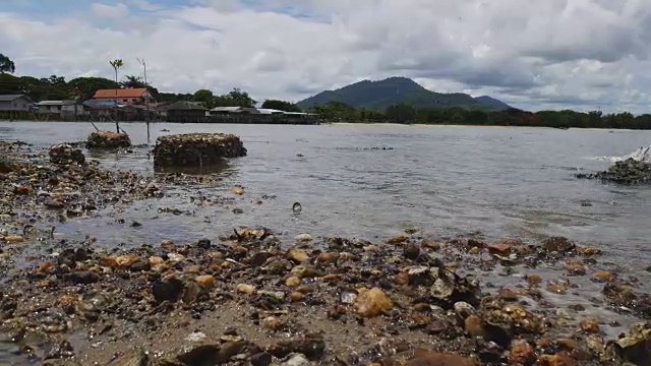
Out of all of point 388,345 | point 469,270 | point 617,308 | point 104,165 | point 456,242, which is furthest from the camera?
point 104,165

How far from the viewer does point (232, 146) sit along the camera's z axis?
36656mm

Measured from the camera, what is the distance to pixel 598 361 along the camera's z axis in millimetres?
5535

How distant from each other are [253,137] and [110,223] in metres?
63.9

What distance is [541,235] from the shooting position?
41.9ft

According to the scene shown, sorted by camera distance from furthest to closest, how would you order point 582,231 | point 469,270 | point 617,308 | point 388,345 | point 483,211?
1. point 483,211
2. point 582,231
3. point 469,270
4. point 617,308
5. point 388,345

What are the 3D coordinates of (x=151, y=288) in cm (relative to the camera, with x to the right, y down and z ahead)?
(-247, 149, 723)

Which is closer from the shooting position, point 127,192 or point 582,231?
point 582,231

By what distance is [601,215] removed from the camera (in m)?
16.5

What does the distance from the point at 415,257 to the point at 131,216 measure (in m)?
7.50

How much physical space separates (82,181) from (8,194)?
4332 millimetres

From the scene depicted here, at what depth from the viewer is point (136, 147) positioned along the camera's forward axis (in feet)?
146

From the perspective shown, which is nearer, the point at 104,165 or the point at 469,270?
the point at 469,270

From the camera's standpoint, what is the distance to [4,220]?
37.7 ft

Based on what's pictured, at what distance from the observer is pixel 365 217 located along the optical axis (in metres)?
14.6

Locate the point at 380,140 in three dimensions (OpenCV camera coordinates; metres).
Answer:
(8.23, -6.27, 76.00)

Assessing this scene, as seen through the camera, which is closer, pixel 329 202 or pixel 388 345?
pixel 388 345

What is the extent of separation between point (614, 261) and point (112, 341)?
30.4 feet

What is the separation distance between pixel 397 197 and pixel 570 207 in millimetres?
5994

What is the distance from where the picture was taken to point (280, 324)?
20.1ft

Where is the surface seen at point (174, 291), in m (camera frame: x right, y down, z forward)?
(-2.03, 1.46, 6.88)

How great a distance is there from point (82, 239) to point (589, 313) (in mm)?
9189

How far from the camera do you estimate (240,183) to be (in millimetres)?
21797
